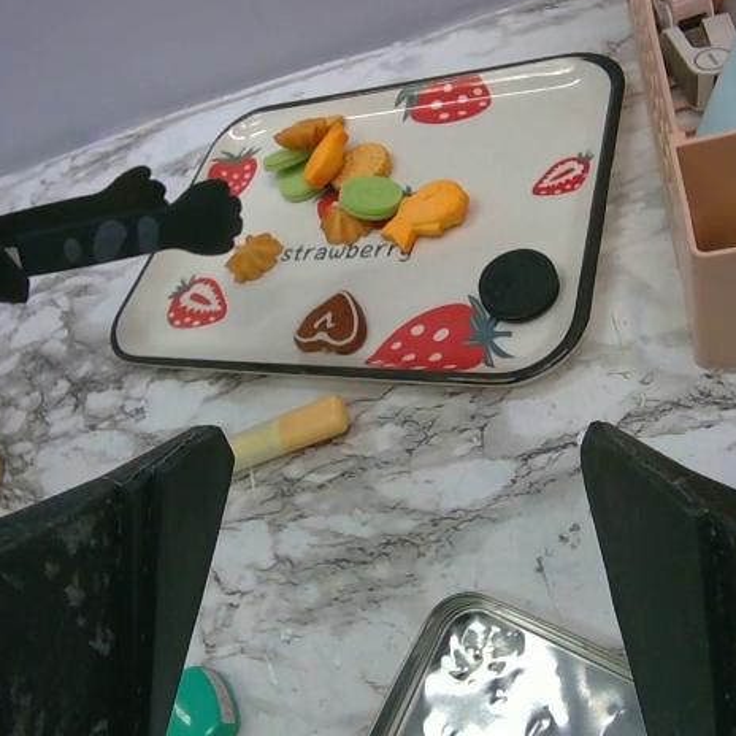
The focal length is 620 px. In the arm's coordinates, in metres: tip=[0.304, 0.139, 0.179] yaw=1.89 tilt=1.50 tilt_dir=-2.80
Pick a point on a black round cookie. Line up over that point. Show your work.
Black round cookie: pixel (517, 284)
Where the gripper would land: (549, 605)
Gap right in the image ≈ 0.009 m, ignoring height (the point only appears left of the landing spot because of the viewpoint)
Gap up in the image ≈ 0.168 m
Image right, in the arm's axes = (cos(yaw), sin(yaw)) = (cos(1.89), sin(1.89)) = (-0.314, 0.949)
Image up, in the arm's axes = (-sin(yaw), cos(yaw)) = (-0.949, -0.314)
Move = gap right · image right + gap up · image up = 0.009 · (-0.314, 0.949) + 0.168 · (-0.949, -0.314) = (-0.162, -0.044) m
New position = tip + move = (0.304, 0.139) + (-0.162, -0.044) = (0.142, 0.095) m
Length of the move = √((-0.162)² + (-0.044)²) = 0.168 m
Lined up to begin with (within 0.02 m)? 0.168 ≥ 0.02, so no
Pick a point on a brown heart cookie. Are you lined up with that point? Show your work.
Brown heart cookie: pixel (332, 322)
Where the gripper would land: (549, 605)
Gap right in the image ≈ -0.110 m
Gap up in the image ≈ 0.177 m
Image right, in the arm's axes = (cos(yaw), sin(yaw)) = (cos(1.89), sin(1.89)) = (-0.314, 0.949)
Image up, in the arm's axes = (-sin(yaw), cos(yaw)) = (-0.949, -0.314)
Move = gap right · image right + gap up · image up = -0.110 · (-0.314, 0.949) + 0.177 · (-0.949, -0.314) = (-0.133, -0.160) m
New position = tip + move = (0.304, 0.139) + (-0.133, -0.160) = (0.171, -0.021) m
Length of the move = √((-0.133)² + (-0.160)²) = 0.208 m
Lined up (within 0.02 m)? 0.208 ≥ 0.02, so no
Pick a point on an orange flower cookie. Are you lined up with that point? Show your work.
Orange flower cookie: pixel (253, 259)
Where the gripper would land: (549, 605)
Gap right in the image ≈ -0.182 m
Gap up in the image ≈ 0.259 m
Image right, in the arm's axes = (cos(yaw), sin(yaw)) = (cos(1.89), sin(1.89)) = (-0.314, 0.949)
Image up, in the arm's axes = (-sin(yaw), cos(yaw)) = (-0.949, -0.314)
Move = gap right · image right + gap up · image up = -0.182 · (-0.314, 0.949) + 0.259 · (-0.949, -0.314) = (-0.189, -0.254) m
New position = tip + move = (0.304, 0.139) + (-0.189, -0.254) = (0.115, -0.115) m
Length of the move = √((-0.189)² + (-0.254)²) = 0.317 m
Lined up (within 0.02 m)? 0.317 ≥ 0.02, so no
